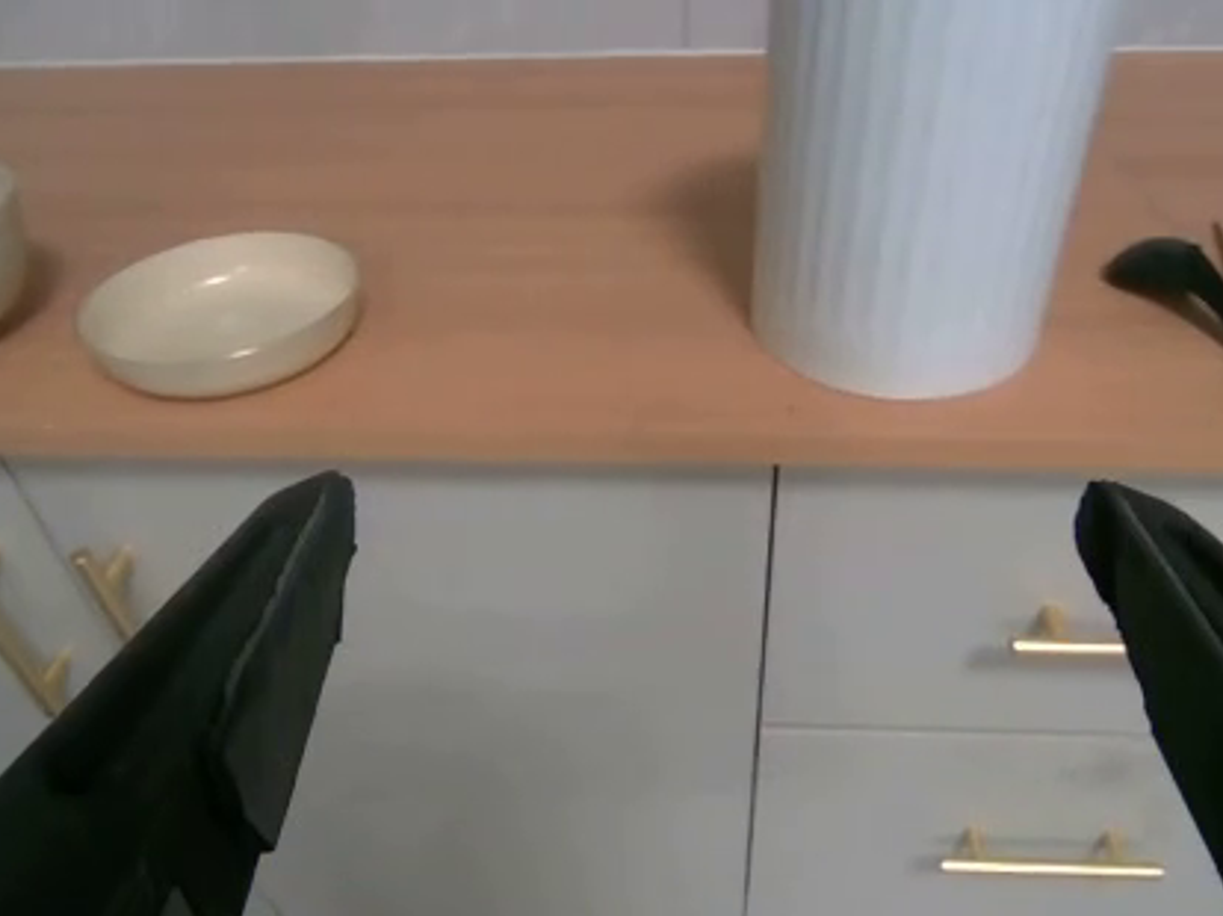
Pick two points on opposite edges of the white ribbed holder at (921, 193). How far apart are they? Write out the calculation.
True size ≈ 14.2 cm
Endpoints: (759, 182), (1072, 204)
Apparent size = √((1072 − 759)² + (204 − 182)²) = 314 px
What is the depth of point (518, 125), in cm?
66.4
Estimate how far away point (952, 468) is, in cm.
45.2
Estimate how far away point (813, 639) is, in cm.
57.8
